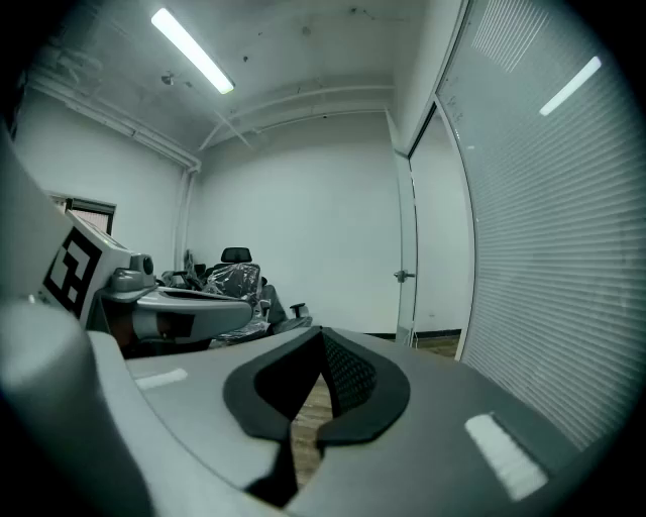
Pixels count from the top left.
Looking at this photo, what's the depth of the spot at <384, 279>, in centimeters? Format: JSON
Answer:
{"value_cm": 174.1}
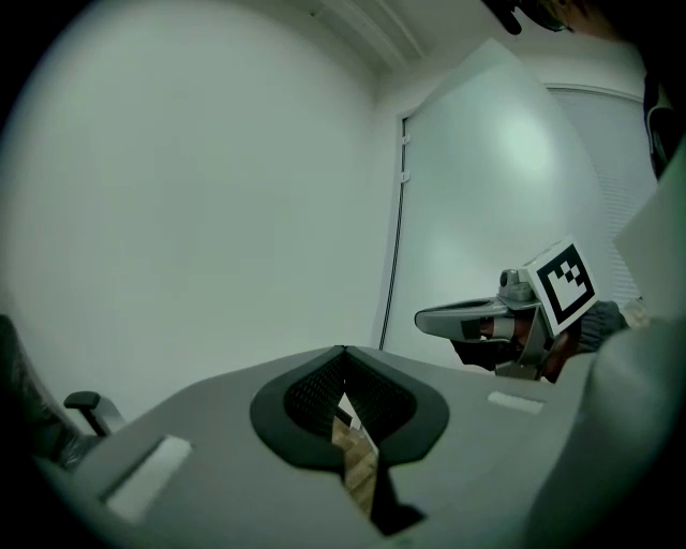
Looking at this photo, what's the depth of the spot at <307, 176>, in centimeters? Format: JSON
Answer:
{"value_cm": 67.0}
